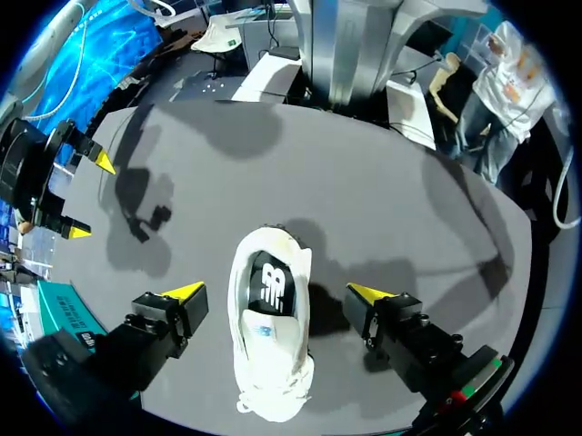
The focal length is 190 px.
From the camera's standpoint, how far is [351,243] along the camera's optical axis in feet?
0.875

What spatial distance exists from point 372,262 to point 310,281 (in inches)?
3.74

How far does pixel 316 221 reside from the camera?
27.9cm

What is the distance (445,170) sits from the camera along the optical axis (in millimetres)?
283

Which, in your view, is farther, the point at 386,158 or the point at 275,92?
the point at 275,92

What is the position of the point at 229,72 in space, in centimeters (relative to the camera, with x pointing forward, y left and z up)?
(149.1, 56.1, 148.0)

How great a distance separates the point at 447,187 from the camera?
274 mm

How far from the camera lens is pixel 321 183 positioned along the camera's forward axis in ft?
0.962

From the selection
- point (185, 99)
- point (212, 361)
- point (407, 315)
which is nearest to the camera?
point (407, 315)

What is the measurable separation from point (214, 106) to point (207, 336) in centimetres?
45.2

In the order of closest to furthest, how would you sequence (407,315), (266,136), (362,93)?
1. (407,315)
2. (266,136)
3. (362,93)

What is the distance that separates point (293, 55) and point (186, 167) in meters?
0.799

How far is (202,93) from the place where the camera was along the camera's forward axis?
1434 mm

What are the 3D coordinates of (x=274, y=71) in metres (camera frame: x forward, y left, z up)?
(0.680, 0.047, 0.654)

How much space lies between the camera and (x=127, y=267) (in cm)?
28.0

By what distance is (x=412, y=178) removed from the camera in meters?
0.284

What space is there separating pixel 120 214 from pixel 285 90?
69.5cm

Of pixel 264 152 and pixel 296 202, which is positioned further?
pixel 264 152

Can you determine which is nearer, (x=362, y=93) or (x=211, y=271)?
(x=211, y=271)

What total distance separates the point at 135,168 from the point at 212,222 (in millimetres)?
269

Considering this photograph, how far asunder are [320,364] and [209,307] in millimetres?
191

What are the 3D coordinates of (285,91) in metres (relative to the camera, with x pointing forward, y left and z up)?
(0.634, -0.001, 0.491)

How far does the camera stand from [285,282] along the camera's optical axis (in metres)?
0.220
